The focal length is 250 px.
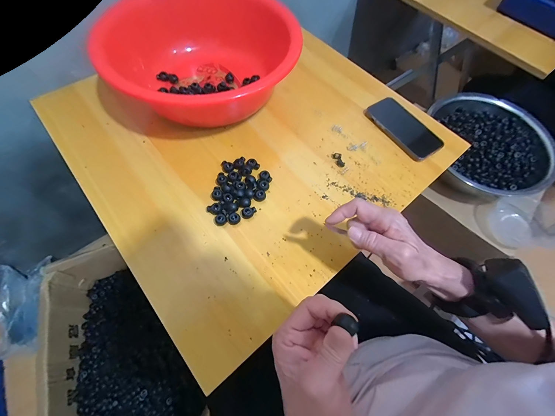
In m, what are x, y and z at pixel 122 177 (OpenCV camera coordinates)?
(-0.252, -0.050, 0.402)

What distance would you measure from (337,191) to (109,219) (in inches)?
14.07

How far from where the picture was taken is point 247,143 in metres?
0.447

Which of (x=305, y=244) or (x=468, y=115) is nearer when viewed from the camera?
(x=305, y=244)

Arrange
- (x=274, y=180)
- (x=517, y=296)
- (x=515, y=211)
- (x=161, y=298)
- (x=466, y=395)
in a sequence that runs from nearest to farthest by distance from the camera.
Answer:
(x=466, y=395) < (x=517, y=296) < (x=161, y=298) < (x=274, y=180) < (x=515, y=211)

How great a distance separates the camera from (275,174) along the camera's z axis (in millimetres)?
421

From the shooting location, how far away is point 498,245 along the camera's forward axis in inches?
24.20

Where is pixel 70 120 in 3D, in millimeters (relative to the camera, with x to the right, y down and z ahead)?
(-374, -157, 445)

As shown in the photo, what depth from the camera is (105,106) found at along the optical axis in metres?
0.462

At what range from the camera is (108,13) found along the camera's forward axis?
1.367ft

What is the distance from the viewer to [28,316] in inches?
27.89

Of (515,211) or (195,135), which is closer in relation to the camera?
(195,135)

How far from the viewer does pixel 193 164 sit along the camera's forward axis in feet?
1.374

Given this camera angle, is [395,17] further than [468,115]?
Yes

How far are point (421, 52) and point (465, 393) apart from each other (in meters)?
1.759

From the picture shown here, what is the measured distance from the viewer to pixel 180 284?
1.086 feet

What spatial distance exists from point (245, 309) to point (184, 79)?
46.1 cm

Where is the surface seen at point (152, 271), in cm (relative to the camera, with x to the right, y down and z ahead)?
(-17.0, 8.6, 33.6)

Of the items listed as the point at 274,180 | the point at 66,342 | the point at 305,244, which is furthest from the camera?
the point at 66,342

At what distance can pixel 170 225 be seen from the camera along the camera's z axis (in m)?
0.371

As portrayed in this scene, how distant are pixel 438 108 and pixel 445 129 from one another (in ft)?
1.140

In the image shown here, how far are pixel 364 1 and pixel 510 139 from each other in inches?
44.36

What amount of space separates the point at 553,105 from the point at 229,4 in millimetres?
975
